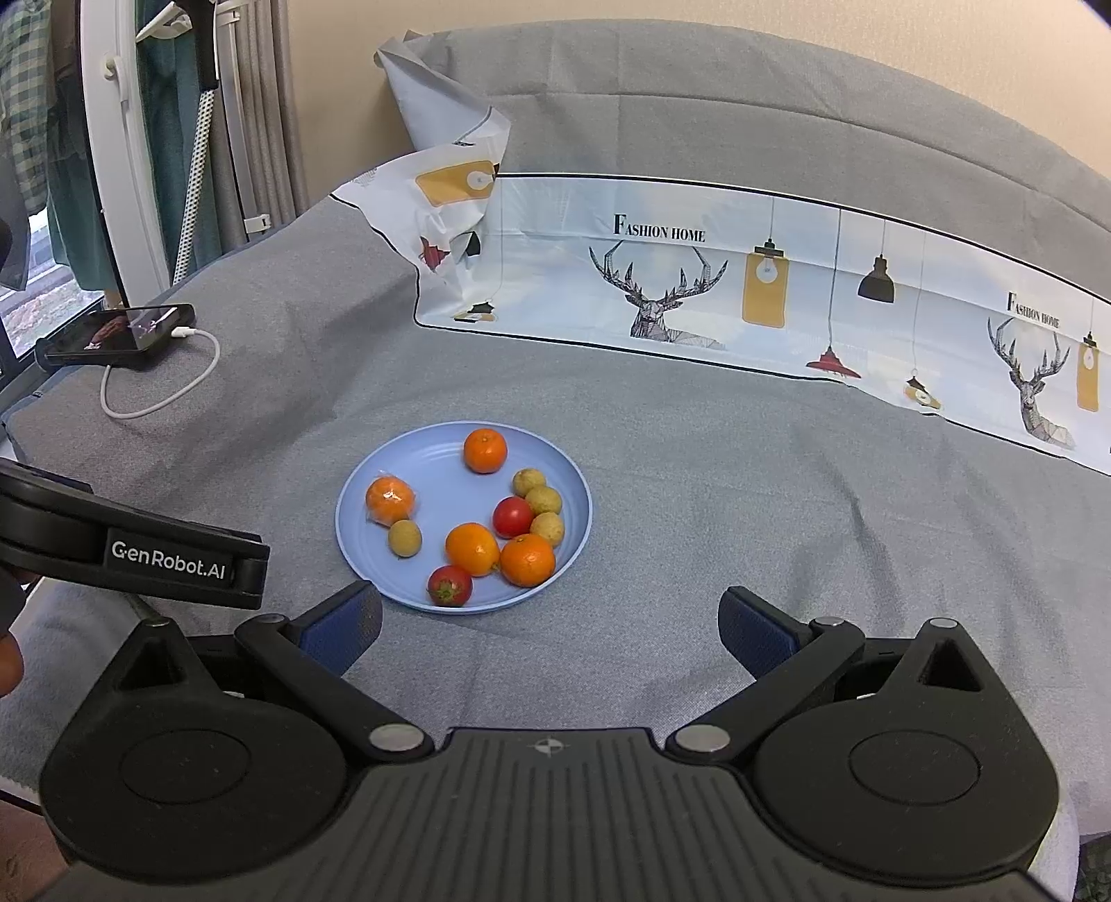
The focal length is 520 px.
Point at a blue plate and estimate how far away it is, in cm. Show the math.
Location: (453, 496)
Opposite edges: (335, 517), (591, 517)
Size in the image = 591 - 335 = 256 px
True size ~ 19.7 cm
Depth = focal length * true size / size in the image = 520 * 19.7 / 256 = 40.0 cm
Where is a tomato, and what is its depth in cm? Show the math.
Location: (449, 583)
Opposite edges: (427, 585), (472, 585)
Size in the image = 472 - 427 = 45 px
True size ~ 3.0 cm
Depth = focal length * true size / size in the image = 520 * 3.0 / 45 = 34.7 cm
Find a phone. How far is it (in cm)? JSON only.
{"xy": [129, 336], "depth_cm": 30.3}
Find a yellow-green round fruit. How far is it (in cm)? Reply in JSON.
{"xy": [403, 537], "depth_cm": 36.9}
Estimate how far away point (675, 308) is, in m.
0.676
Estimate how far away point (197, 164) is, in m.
0.570
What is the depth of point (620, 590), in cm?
36.4
